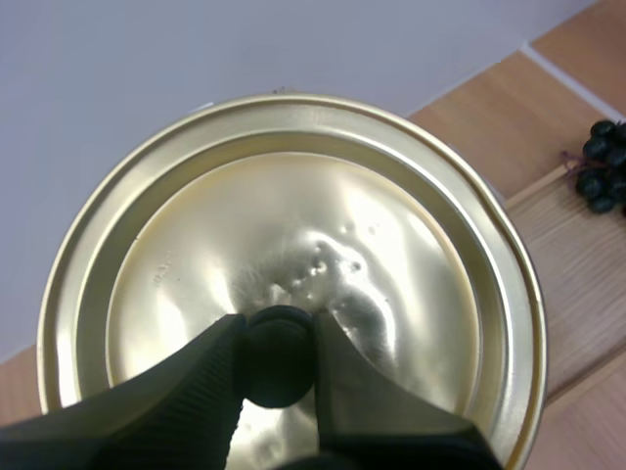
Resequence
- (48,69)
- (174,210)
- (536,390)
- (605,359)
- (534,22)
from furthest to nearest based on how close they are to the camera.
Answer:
(534,22)
(605,359)
(48,69)
(174,210)
(536,390)

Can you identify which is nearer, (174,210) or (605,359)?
(174,210)

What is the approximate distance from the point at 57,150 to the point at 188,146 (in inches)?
5.89

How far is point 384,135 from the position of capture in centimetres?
13.5

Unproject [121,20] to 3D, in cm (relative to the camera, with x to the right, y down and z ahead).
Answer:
(-10.4, -11.2, 19.7)

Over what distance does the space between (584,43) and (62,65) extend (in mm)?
533

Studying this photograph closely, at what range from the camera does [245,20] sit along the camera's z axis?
0.23 m

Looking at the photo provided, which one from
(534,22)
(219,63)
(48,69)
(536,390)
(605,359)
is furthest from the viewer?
(534,22)

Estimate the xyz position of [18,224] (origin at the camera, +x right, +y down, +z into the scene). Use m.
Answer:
(-0.209, -0.007, 0.261)

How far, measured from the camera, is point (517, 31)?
42.6cm

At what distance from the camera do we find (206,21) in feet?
0.73

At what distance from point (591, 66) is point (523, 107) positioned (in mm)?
98

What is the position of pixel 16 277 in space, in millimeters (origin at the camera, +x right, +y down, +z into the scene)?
(-242, 35, 299)

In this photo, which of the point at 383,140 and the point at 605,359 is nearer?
the point at 383,140

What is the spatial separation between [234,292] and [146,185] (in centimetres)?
5.1

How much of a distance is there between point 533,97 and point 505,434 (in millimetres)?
417

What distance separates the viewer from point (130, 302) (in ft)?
0.47

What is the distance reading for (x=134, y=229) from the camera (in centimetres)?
14.5

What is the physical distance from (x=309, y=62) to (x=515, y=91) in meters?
0.27

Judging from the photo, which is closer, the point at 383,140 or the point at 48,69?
the point at 383,140

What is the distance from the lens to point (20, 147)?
21.9 centimetres

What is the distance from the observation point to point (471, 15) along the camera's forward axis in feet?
1.17

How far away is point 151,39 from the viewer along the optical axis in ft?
0.70
